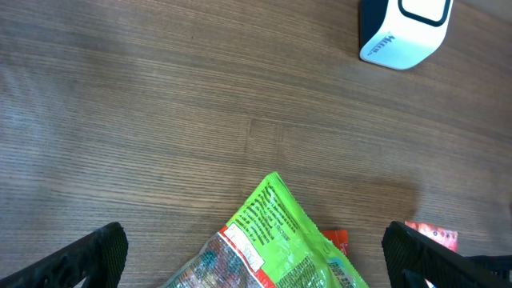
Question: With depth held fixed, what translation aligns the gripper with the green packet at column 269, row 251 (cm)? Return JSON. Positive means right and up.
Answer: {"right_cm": 1.1, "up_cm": -11.1}

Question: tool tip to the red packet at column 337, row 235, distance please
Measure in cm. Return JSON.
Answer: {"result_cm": 20.4}

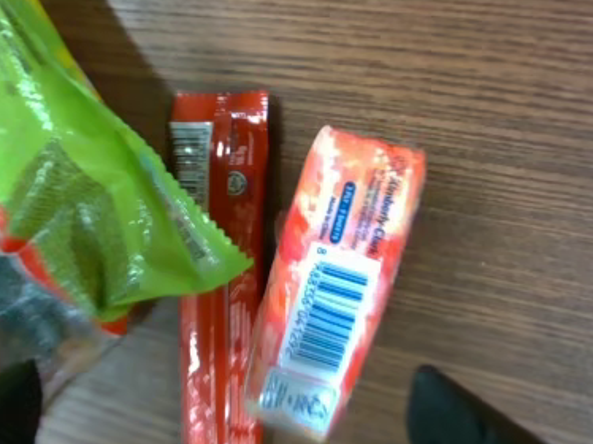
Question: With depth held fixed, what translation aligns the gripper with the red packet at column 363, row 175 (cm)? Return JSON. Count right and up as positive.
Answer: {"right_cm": 3.1, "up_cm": 2.9}

